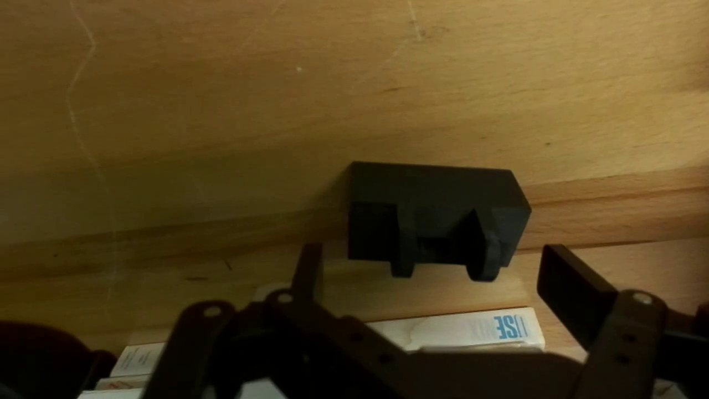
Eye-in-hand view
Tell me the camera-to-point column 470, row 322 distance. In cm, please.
26.4 cm
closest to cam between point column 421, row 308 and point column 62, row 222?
point column 62, row 222
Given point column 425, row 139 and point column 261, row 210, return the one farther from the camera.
point column 261, row 210
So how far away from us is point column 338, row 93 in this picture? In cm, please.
17.1 cm
